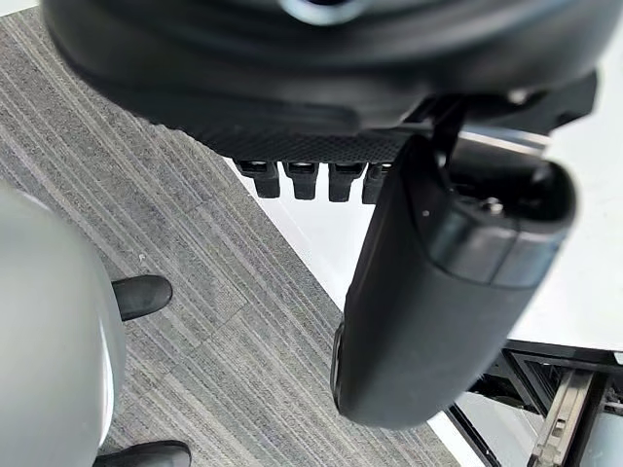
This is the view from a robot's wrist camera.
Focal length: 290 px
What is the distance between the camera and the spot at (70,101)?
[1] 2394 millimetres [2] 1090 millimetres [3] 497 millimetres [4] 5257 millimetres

3

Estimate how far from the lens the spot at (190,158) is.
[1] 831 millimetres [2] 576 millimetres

2

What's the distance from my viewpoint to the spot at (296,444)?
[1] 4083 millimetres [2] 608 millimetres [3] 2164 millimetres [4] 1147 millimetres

2

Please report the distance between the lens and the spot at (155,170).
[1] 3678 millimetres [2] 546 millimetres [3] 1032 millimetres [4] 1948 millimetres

2

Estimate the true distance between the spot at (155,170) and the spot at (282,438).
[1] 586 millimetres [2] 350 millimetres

1

